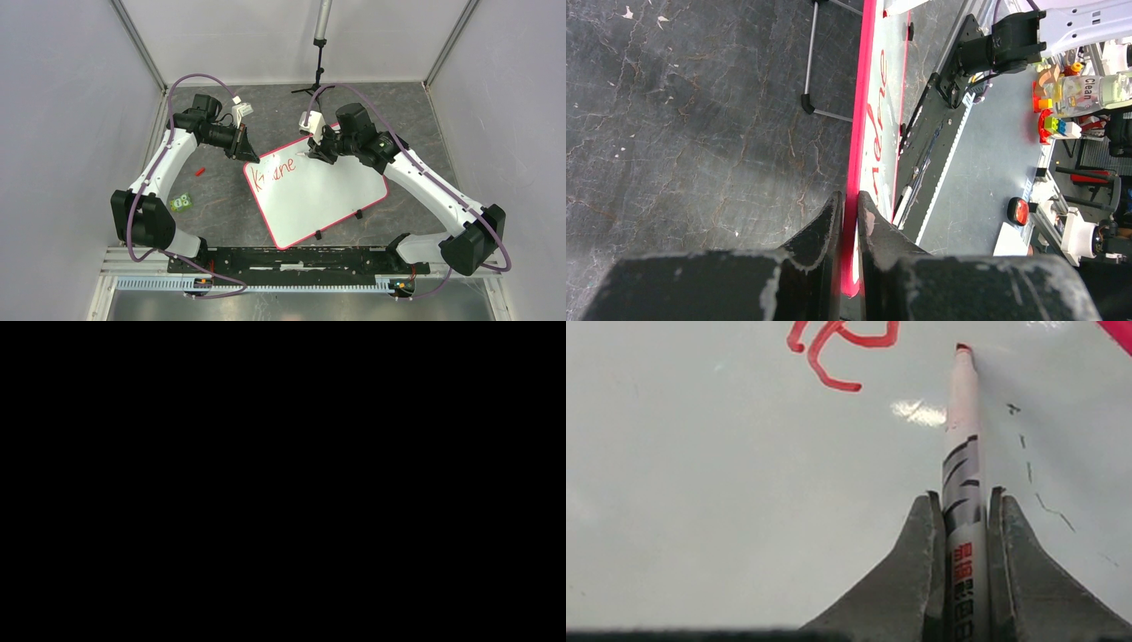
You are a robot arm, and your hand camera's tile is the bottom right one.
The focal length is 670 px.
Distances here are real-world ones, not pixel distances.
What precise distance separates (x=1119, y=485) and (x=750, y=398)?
0.399 feet

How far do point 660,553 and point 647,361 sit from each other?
8.7cm

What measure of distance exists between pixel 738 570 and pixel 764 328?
0.11m

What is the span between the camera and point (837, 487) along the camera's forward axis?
22.9 cm

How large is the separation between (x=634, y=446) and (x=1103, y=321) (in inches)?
7.18

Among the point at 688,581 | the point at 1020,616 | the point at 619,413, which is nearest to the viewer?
the point at 1020,616

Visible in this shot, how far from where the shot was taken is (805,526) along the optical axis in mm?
246

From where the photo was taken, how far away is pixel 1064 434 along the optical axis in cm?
17.7

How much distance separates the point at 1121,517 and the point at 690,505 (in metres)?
0.16

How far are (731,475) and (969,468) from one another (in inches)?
4.95

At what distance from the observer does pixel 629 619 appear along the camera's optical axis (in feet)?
1.08

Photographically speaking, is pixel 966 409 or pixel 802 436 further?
pixel 802 436

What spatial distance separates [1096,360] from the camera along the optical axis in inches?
6.38

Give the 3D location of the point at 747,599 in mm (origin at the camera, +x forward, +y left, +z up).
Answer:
(282, 39, -46)

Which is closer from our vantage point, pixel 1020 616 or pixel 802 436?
pixel 1020 616

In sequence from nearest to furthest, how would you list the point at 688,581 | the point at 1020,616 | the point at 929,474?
the point at 1020,616 < the point at 929,474 < the point at 688,581

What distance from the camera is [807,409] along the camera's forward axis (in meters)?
0.22

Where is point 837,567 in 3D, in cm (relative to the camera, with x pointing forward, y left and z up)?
(24.7, 0.3, -3.0)

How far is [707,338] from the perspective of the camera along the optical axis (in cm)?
22.4

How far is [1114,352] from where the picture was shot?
0.16m

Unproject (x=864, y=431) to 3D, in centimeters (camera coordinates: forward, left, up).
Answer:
(21.2, -0.6, 1.6)

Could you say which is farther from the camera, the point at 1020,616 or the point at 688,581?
the point at 688,581

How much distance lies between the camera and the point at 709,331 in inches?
8.73
